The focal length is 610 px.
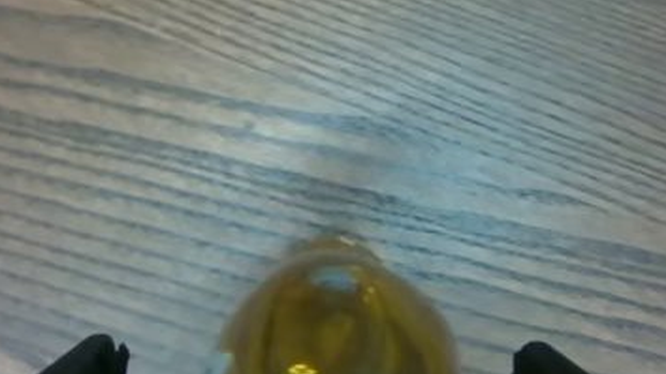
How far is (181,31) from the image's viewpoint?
0.731 ft

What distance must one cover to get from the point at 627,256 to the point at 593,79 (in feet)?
0.213

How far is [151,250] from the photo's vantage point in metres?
0.217

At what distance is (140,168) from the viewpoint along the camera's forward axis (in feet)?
0.719

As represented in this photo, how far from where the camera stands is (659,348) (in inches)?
8.46

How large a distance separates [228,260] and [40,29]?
4.37 inches

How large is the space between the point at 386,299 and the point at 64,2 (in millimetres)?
160

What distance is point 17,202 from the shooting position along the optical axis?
0.218 meters

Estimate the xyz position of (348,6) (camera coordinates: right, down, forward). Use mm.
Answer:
(6, -67, 223)

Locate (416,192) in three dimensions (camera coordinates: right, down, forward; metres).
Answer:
(0.030, 0.002, 0.219)

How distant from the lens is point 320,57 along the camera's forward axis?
22.2cm

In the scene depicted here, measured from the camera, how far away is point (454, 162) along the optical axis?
0.219m

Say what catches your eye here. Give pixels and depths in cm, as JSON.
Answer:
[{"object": "yellow bottle", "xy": [332, 348], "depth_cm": 18.6}]

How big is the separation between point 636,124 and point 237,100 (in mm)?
146

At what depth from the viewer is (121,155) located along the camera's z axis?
0.220 meters
